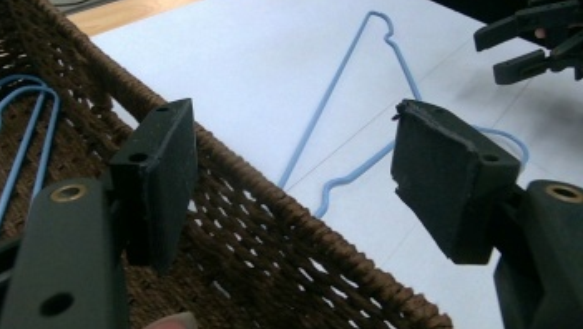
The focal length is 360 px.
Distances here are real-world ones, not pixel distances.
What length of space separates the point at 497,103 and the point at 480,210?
0.39 metres

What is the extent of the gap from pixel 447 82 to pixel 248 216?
0.35 m

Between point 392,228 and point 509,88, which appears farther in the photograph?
point 509,88

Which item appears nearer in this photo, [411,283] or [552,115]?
[411,283]

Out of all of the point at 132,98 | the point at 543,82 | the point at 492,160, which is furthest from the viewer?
the point at 543,82

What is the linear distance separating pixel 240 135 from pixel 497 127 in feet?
0.89

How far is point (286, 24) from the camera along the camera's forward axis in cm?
47.2

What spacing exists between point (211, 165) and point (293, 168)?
145 millimetres

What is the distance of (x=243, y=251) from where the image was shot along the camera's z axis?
0.19 meters

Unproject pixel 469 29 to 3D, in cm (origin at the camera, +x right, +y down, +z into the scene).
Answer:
(25.4, -19.4, 52.5)

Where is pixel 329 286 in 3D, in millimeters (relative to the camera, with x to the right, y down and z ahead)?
(15, 50, 151)

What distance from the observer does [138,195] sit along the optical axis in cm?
7.7

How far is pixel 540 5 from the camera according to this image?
1.219 feet

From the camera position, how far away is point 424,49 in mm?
474

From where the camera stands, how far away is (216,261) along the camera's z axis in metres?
0.22

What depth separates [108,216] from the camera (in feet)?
0.23

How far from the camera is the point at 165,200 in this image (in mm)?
83

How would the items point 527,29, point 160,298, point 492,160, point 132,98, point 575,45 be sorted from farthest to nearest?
point 527,29 → point 575,45 → point 160,298 → point 132,98 → point 492,160

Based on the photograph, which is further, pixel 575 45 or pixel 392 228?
pixel 575 45

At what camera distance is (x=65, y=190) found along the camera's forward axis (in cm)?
7.4

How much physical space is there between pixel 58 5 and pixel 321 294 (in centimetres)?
197.6

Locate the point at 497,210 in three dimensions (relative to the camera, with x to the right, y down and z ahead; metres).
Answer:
(0.046, 0.010, 0.083)

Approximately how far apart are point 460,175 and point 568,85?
490 millimetres
